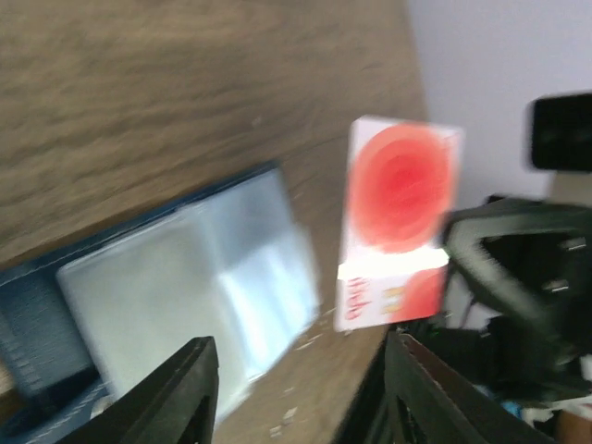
The spot at [292, 138] has a depth from the camera of 0.253 m.
Depth comparison of the spot at [284, 183] and the spot at [236, 400]: the farther is the spot at [284, 183].
From the lens, the spot at [430, 289] is about 0.150 m away.
The spot at [499, 36] is more remote from the camera than the spot at [88, 369] by 0.408 m.
Along the camera's viewing axis, the spot at [406, 53] is 0.514 m out.
